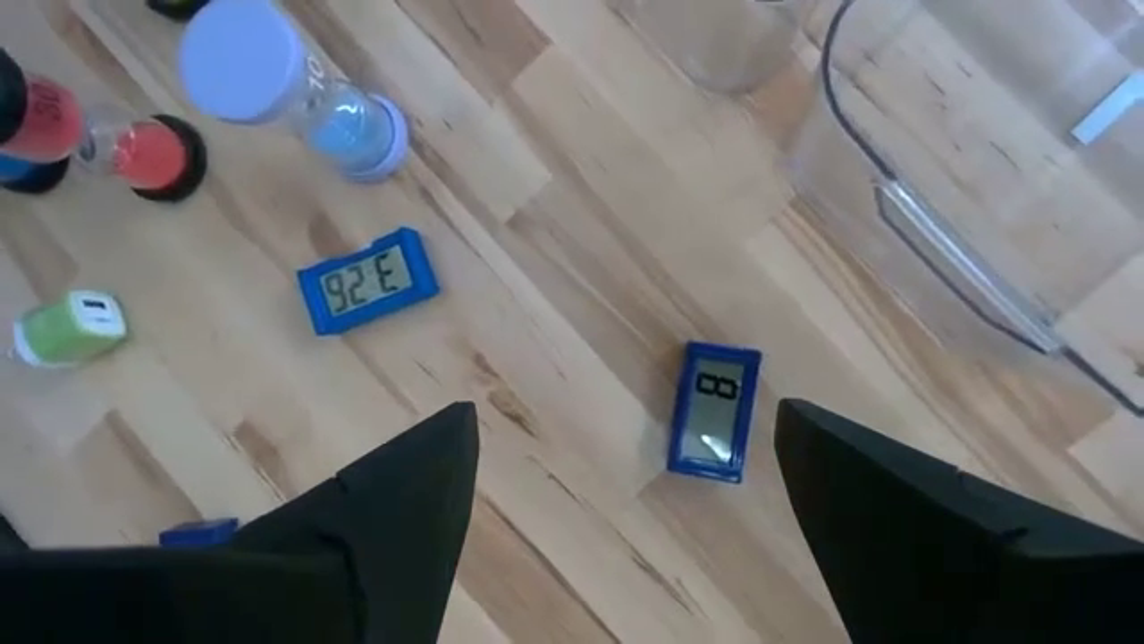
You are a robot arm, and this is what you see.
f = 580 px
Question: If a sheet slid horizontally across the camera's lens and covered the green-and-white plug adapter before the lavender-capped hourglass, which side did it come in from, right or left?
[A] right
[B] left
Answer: B

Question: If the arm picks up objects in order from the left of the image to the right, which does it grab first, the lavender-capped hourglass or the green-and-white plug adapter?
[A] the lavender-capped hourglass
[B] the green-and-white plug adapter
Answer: B

